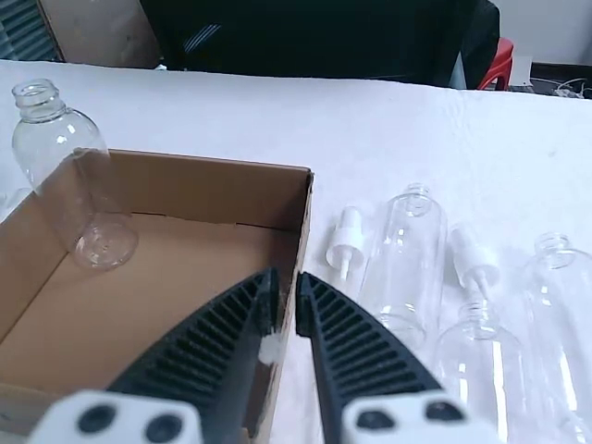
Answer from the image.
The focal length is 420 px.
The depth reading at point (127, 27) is 1371 mm.
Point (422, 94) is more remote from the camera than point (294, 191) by 166 mm.
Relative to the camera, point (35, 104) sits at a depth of 202 mm.
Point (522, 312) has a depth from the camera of 242 mm.
